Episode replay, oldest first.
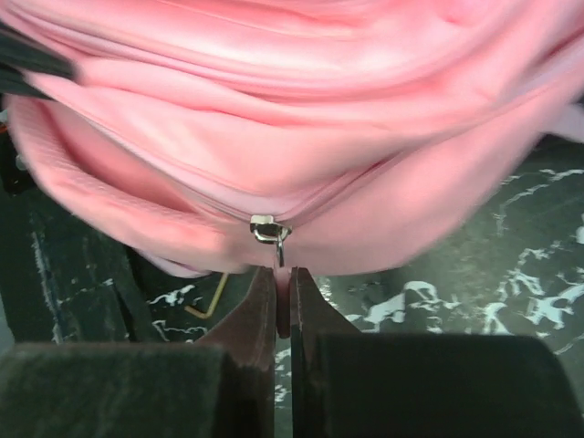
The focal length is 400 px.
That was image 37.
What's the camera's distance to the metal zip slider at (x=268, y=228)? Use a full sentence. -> Seen from the camera, the metal zip slider at (x=268, y=228) lies at a depth of 13 centimeters.
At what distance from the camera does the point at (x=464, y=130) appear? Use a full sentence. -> In camera coordinates, the point at (x=464, y=130) has a depth of 13 centimeters.
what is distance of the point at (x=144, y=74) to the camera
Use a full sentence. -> The distance between the lens and the point at (x=144, y=74) is 14 centimeters.
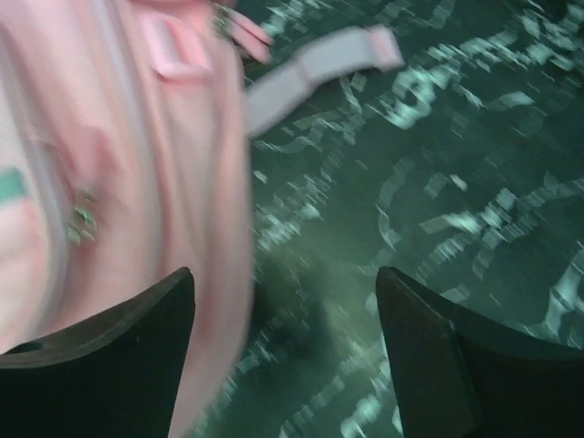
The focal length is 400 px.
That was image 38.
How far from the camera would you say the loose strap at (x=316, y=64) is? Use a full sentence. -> The depth of the loose strap at (x=316, y=64) is 25 centimeters.
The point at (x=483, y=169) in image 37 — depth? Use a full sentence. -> The point at (x=483, y=169) in image 37 lies at roughly 13 centimeters from the camera.
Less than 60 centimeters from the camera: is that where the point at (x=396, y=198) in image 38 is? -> yes
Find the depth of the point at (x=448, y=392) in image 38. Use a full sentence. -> The point at (x=448, y=392) in image 38 appears at a camera distance of 8 centimeters.
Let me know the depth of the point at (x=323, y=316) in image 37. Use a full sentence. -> The point at (x=323, y=316) in image 37 appears at a camera distance of 9 centimeters.
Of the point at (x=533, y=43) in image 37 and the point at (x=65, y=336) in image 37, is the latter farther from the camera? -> yes
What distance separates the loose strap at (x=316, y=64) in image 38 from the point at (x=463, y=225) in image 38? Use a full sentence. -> From the loose strap at (x=316, y=64) in image 38 to the point at (x=463, y=225) in image 38 it is 14 centimeters.
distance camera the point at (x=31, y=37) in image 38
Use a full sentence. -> The point at (x=31, y=37) in image 38 lies at roughly 14 centimeters from the camera.
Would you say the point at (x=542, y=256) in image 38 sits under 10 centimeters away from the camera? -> no
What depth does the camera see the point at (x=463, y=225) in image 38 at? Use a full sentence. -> Relative to the camera, the point at (x=463, y=225) in image 38 sits at a depth of 25 centimeters.
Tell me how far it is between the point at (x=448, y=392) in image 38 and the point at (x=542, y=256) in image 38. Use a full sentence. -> distance from the point at (x=448, y=392) in image 38 to the point at (x=542, y=256) in image 38 is roughly 21 centimeters
